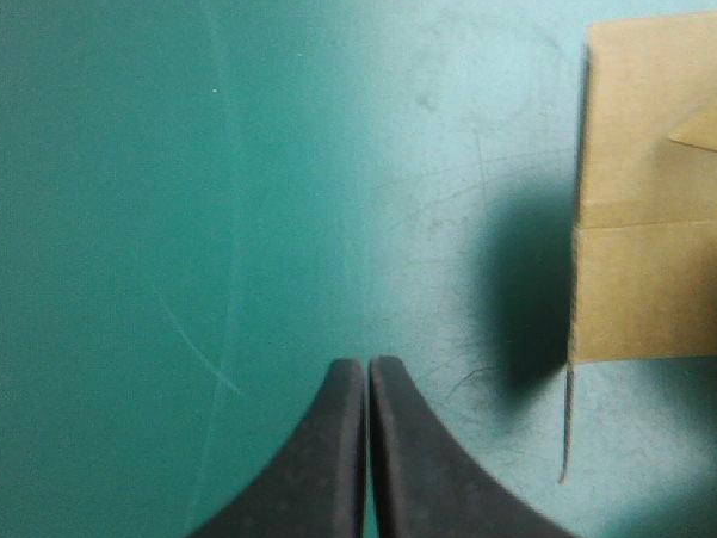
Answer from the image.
Point column 57, row 291 is at a depth of 360 mm.
The distance from the camera to point column 56, row 378 is 350 mm.
distance from point column 177, row 76 to point column 260, row 97 is roughly 58 mm
Out of point column 442, row 290 and point column 459, row 509, closest to the camera is point column 459, row 509.
The camera sees point column 177, row 76 at a depth of 381 mm.
Comparing point column 260, row 97 with point column 651, row 459, the nearer to the camera is point column 651, row 459.
